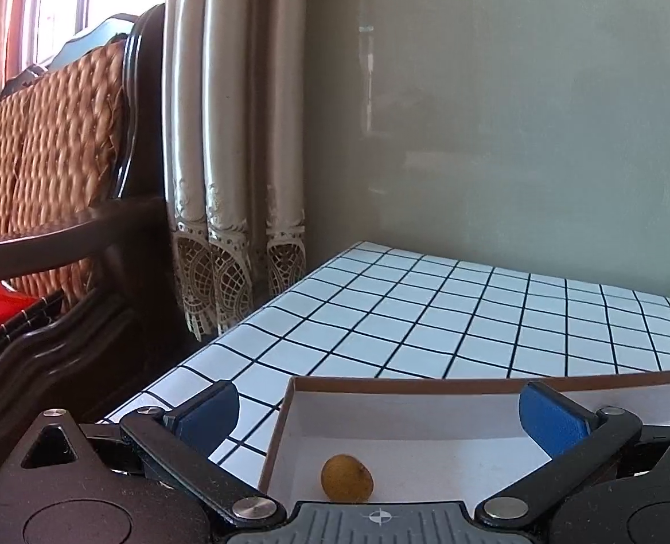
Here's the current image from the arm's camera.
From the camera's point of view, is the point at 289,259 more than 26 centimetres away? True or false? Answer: True.
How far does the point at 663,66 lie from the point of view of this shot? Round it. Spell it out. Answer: Thirty-seven centimetres.
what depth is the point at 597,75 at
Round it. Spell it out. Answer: Forty-two centimetres.
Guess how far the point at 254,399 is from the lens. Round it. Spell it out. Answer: Thirty centimetres.
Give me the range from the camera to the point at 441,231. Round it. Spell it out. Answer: Fifty-eight centimetres.
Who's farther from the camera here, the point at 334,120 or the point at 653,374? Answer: The point at 334,120.
